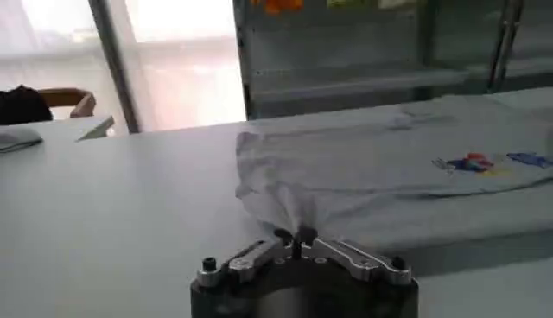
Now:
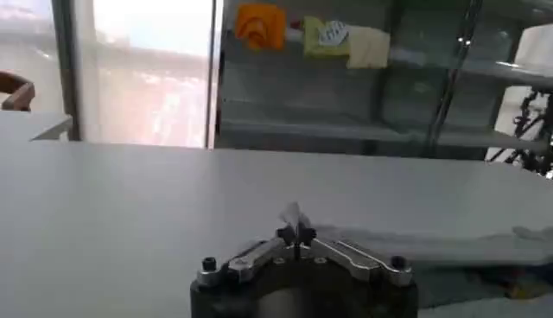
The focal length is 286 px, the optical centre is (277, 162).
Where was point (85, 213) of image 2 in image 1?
[108, 197]
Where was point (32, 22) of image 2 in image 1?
[78, 38]
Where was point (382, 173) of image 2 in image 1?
[416, 119]
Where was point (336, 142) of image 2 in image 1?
[383, 96]
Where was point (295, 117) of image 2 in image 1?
[331, 77]
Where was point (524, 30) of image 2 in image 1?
out of view
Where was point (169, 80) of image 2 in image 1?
[205, 65]
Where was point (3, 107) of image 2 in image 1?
[70, 118]
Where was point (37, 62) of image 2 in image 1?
[92, 73]
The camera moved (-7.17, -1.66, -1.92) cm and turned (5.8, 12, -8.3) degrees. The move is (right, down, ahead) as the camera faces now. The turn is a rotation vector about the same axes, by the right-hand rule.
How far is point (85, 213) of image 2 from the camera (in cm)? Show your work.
Match in image 1: (108, 197)
Lens distortion: small
Without the rotation = (108, 197) rotated by (-5.8, -12, 8.3) degrees = (4, 201)
Disparity in x = 4 - 85 = -81 px
Pixels from centre = 4 - 277 = -273 px
Depth = (focal length × move right - pixels from centre × move ahead) / disparity = (286 × (-7.17) - (-273) × (-1.92)) / (-81) = (-2050.62 - 524.16) / (-81) = -2574.78 / (-81) = 31.8 cm
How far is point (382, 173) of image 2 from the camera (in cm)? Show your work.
Match in image 1: (416, 119)
Lens distortion: small
Without the rotation = (416, 119) rotated by (-5.8, -12, 8.3) degrees = (350, 165)
Disparity in x = 350 - 382 = -32 px
Pixels from centre = 350 - 277 = 73 px
Depth = (focal length × move right - pixels from centre × move ahead) / disparity = (286 × (-7.17) - 73 × (-1.92)) / (-32) = (-2050.62 - (-140.16)) / (-32) = -1910.46 / (-32) = 59.7 cm
